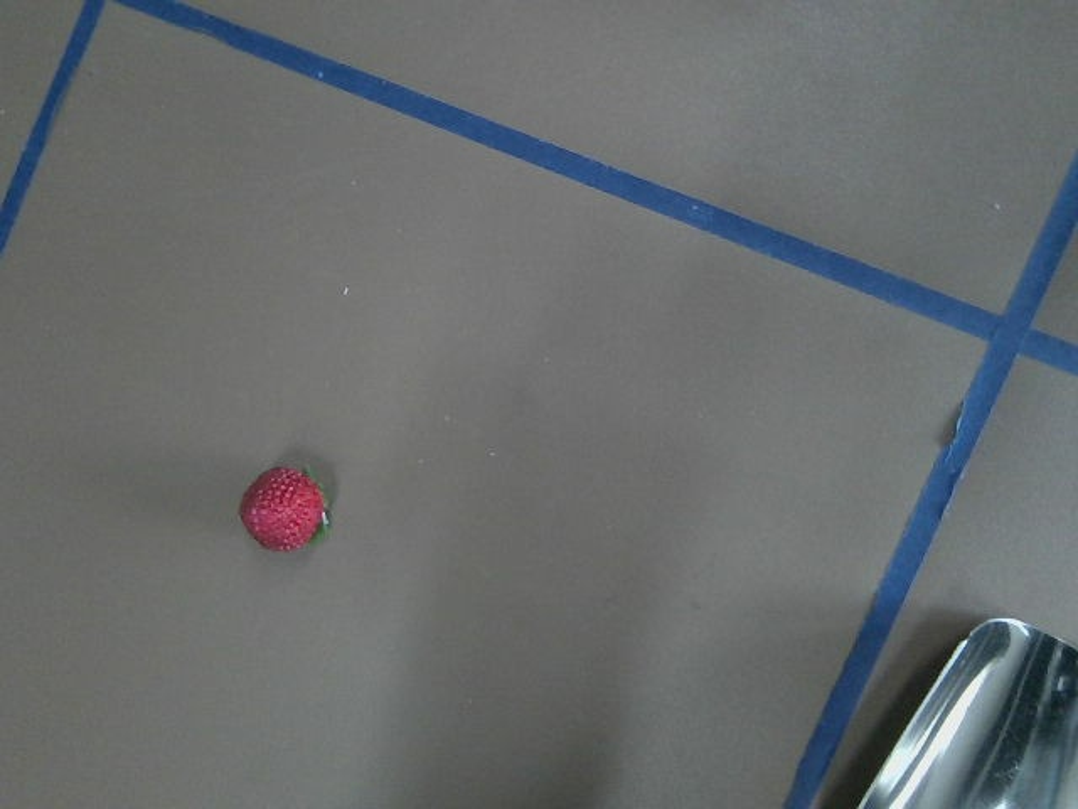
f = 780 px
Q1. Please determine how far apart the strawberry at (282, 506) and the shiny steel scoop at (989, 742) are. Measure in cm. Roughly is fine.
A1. 27 cm

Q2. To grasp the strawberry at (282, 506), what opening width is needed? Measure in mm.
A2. 30 mm

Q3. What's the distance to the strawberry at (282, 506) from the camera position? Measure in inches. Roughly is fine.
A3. 12 in

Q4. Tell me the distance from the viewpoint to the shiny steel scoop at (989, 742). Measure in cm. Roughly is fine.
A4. 27 cm

